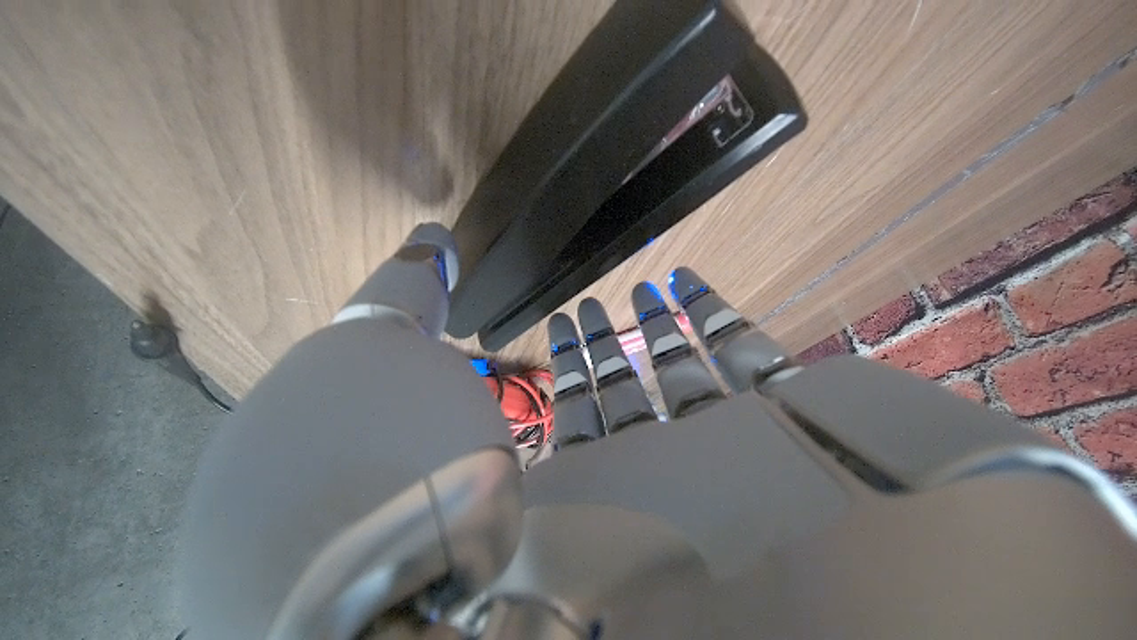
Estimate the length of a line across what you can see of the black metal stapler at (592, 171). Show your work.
Physical size ≈ 5.9 cm
Edges: (538, 99), (646, 243)
Size in the image = √((646 - 538)² + (243 - 99)²) = 180 px
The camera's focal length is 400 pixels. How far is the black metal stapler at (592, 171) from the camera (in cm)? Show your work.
Depth = focal length · physical size / size in the image = 400 · 5.9 / 180 = 13.1 cm
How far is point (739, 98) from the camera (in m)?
0.12
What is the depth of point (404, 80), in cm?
11.3
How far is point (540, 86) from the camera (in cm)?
12.5
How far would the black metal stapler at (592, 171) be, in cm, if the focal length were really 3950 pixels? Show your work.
Depth = focal length · physical size / size in the image = 3950 · 5.9 / 180 = 129.5 cm
